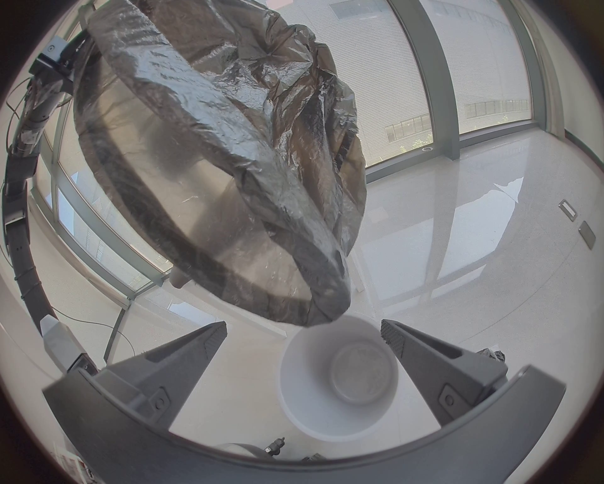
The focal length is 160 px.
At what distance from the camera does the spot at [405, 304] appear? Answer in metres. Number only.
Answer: 0.429
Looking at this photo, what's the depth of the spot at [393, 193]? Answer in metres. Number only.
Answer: 0.762
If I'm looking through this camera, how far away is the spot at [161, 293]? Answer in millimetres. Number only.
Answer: 1366
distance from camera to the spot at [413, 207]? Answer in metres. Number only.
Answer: 0.641
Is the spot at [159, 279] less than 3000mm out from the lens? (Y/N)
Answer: Y
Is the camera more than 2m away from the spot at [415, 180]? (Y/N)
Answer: N
